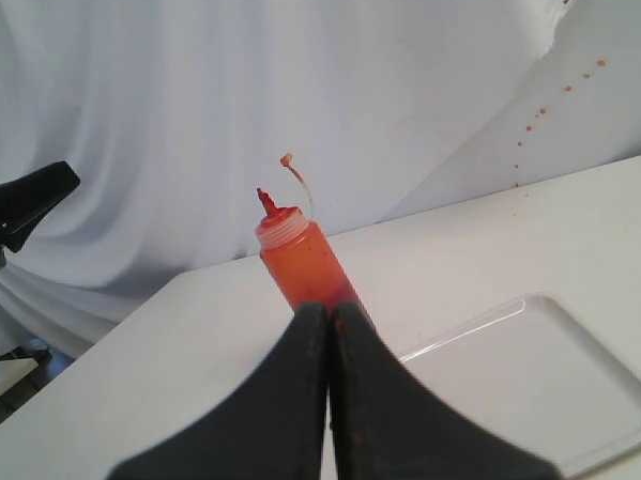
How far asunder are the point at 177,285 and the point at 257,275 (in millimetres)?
302

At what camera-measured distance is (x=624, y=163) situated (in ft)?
2.188

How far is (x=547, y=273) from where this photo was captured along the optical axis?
542 millimetres

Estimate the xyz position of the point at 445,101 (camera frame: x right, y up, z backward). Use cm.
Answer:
(17.4, 19.3, -72.6)

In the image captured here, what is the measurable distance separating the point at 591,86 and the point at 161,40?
0.656 meters

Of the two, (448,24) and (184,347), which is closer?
(448,24)

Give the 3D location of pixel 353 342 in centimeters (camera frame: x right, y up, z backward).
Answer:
(0.6, -1.8, -9.6)

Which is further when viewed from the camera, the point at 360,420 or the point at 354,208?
the point at 354,208

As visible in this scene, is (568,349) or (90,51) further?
(90,51)

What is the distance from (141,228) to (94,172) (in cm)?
14.9

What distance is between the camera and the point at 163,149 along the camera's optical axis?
40.36 inches

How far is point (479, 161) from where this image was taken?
2.532 ft

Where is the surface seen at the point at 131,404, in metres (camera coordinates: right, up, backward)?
(-0.268, -0.233, -0.763)

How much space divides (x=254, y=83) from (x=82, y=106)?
39.2 cm

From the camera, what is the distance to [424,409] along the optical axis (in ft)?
0.241

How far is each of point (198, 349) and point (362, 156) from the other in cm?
40.1

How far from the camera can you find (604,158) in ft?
2.256

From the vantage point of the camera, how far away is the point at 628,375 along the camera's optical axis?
37.2cm

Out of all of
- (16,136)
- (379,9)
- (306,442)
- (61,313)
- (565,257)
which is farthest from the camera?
(61,313)

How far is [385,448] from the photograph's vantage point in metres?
0.061

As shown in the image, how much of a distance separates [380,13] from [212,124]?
38.0cm

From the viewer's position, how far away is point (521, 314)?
19.58 inches

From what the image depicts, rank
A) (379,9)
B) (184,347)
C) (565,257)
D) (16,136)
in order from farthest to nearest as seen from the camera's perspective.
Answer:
1. (16,136)
2. (184,347)
3. (379,9)
4. (565,257)
